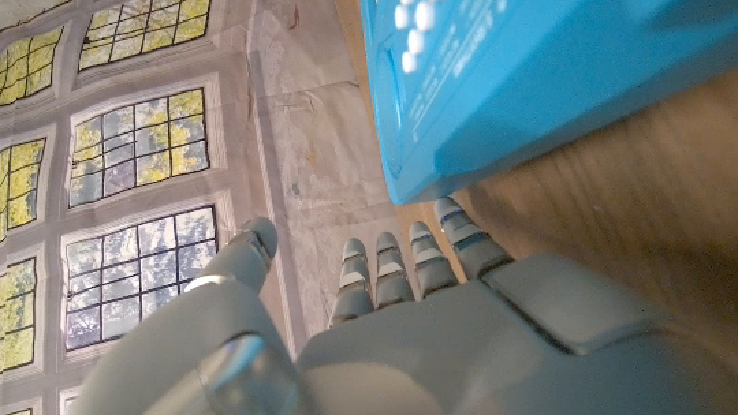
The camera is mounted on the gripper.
Operator: What distance is there between pixel column 219, row 212 and pixel column 59, row 60?
1) 14.1 inches 2) 20.7 inches
Robot: 2
Operator: depth of pixel column 202, row 126
1) 21.6 inches 2) 6.9 inches 3) 12.2 inches
Robot: 1
Operator: Guess how far pixel column 219, row 212 is from the lens.
1) 40.9 inches 2) 19.5 inches 3) 4.4 inches 4) 9.3 inches
Robot: 2
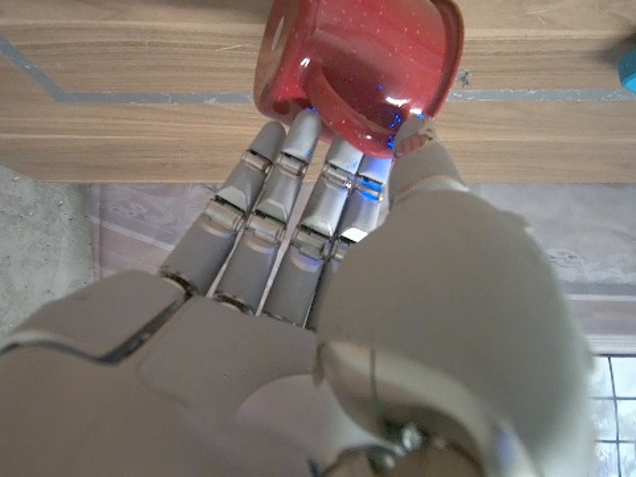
Operator: What distance is there between pixel column 117, row 92 and pixel column 223, row 20?
1) 6.0 inches 2) 3.6 inches 3) 2.2 inches 4) 10.0 inches
Robot: 1
Operator: depth of pixel column 176, row 61
1) 10.4 inches 2) 20.4 inches
Robot: 1
Operator: Guess how far pixel column 223, row 20 is from the lens.
1) 20.2 inches 2) 9.0 inches 3) 13.5 inches
Robot: 2
